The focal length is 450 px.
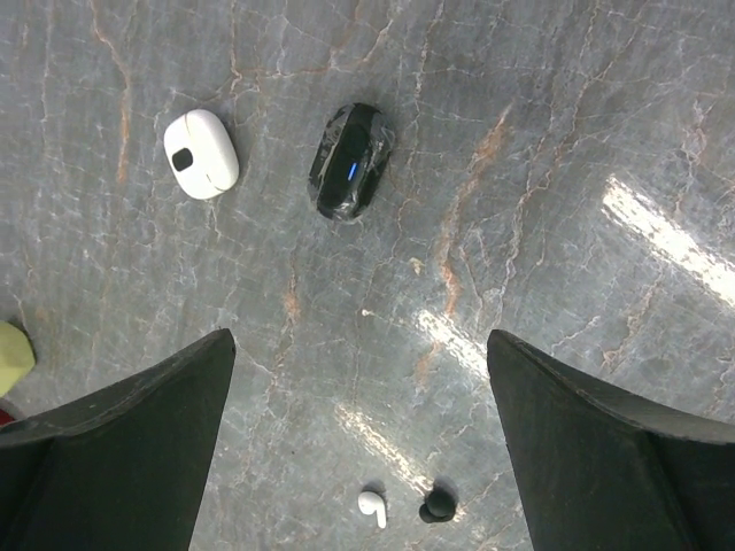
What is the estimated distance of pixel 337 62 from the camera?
0.256 m

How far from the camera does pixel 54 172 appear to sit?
36.7cm

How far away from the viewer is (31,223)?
0.395 metres

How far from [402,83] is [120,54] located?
0.209 m

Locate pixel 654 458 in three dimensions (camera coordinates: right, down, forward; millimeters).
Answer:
(42, 26, 64)

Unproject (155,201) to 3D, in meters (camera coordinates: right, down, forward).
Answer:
(-0.157, -0.056, 0.335)

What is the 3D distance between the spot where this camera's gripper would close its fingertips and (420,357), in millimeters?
147

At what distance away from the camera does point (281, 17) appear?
0.857 ft

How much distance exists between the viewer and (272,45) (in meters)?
0.268

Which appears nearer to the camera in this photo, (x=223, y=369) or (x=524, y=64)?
(x=223, y=369)

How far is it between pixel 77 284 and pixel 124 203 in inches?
4.08

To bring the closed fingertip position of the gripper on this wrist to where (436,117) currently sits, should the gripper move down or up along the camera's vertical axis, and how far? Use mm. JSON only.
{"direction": "up", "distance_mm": 107}

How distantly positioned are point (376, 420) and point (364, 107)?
0.205m

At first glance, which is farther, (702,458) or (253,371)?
(253,371)

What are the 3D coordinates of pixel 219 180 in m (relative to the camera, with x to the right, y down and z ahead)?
(-0.093, -0.061, 0.286)

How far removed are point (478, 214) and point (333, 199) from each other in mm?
81

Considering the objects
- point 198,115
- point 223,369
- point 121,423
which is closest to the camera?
point 121,423

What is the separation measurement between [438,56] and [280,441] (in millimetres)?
293

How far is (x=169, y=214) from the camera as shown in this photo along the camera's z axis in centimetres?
33.3

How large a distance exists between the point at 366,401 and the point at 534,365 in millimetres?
218

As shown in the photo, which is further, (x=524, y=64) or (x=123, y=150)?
(x=123, y=150)

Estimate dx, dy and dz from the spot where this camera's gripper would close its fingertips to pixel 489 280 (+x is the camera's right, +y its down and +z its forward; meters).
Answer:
(0.073, -0.018, 0.109)

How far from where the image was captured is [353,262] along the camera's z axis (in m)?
0.287

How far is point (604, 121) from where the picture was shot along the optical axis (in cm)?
21.6

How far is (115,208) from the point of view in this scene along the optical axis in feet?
1.154

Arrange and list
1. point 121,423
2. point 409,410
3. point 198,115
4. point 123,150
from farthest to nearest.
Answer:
point 123,150
point 409,410
point 198,115
point 121,423

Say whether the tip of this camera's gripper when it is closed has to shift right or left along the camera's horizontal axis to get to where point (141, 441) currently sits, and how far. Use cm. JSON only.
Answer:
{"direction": "left", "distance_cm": 4.2}
